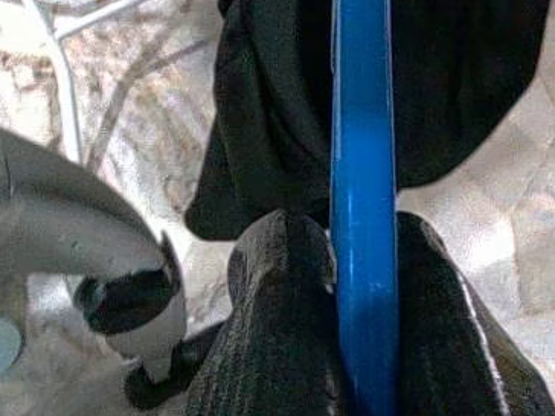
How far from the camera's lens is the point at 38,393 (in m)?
0.900

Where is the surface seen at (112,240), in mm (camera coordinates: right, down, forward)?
(-131, 26, 491)

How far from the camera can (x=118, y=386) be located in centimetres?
88.1

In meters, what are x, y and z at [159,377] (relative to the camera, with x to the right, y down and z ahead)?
(-0.156, 0.225, 0.815)

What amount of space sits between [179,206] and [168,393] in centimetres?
29.9

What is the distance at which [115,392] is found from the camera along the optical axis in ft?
2.884

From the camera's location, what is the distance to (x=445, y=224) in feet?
2.946

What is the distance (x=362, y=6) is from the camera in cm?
8.9

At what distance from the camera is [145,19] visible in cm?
119.8

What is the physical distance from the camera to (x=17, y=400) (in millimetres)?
902

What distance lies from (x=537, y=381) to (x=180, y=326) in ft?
1.997

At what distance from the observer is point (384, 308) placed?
0.065 metres

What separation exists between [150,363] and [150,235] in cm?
30.5

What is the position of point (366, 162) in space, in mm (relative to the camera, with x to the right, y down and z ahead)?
(11, -5, 74)

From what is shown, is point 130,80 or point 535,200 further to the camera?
point 130,80

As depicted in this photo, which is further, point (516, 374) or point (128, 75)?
point (128, 75)

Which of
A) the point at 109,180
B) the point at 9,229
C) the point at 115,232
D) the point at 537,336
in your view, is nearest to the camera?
the point at 9,229

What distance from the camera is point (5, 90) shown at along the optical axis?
1.178 m

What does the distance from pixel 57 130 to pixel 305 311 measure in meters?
1.129

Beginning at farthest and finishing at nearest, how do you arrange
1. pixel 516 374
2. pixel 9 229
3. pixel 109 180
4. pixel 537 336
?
pixel 109 180
pixel 537 336
pixel 9 229
pixel 516 374

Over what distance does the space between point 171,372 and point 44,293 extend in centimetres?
28.6

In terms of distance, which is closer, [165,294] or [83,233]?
[83,233]

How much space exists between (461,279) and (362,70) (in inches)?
1.23
